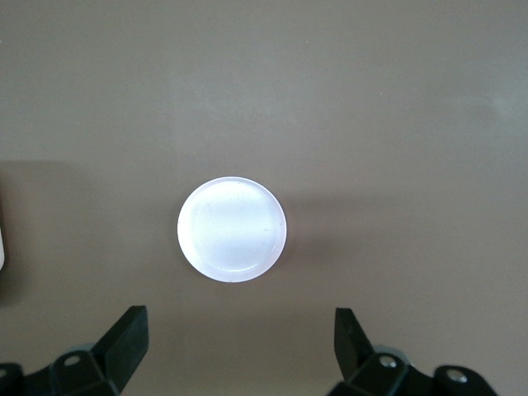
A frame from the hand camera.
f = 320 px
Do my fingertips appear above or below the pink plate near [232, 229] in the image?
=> In the image, the fingertips are below the pink plate near [232, 229].
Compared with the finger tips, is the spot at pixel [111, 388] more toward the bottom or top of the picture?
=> The spot at pixel [111, 388] is closer to the bottom edge than the finger tips.
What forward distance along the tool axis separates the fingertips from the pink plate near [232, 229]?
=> Around 15.6 in to go.
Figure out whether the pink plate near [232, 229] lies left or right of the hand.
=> Looks like left.
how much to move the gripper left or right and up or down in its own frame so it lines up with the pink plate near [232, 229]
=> Go 1.8 in left and 1.5 in down.
